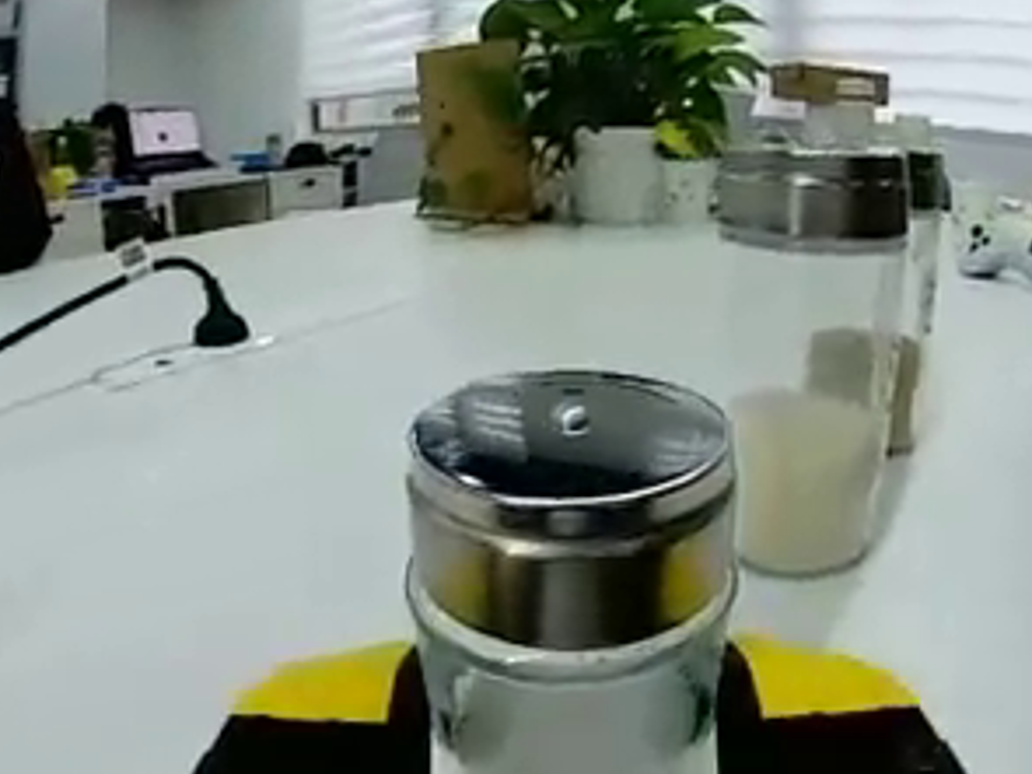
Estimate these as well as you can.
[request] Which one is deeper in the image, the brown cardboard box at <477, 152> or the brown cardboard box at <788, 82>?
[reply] The brown cardboard box at <788, 82> is further away.
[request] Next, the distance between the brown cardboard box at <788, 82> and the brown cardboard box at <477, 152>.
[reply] Around 1.103m, point to point.
